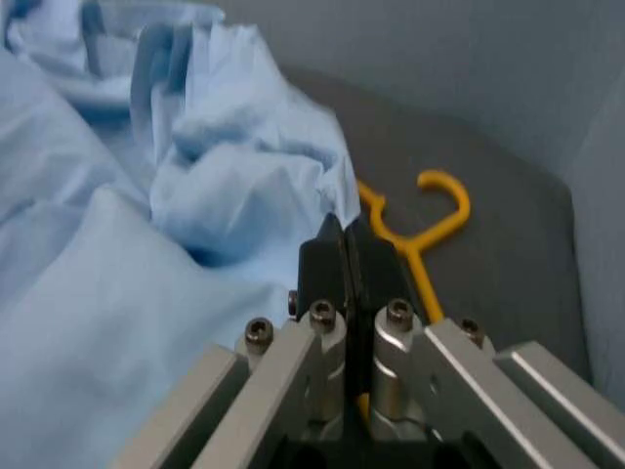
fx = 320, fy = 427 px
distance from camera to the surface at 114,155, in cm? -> Somewhere near 30.6 centimeters.
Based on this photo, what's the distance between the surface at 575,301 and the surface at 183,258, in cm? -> I get 36.4 centimeters.
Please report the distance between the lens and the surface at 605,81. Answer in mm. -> Roughly 375 millimeters.
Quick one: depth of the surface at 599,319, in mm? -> 280 millimeters or so.
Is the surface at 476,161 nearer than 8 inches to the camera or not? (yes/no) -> no
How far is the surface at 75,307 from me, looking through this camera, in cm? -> I'd estimate 18.7 centimeters.
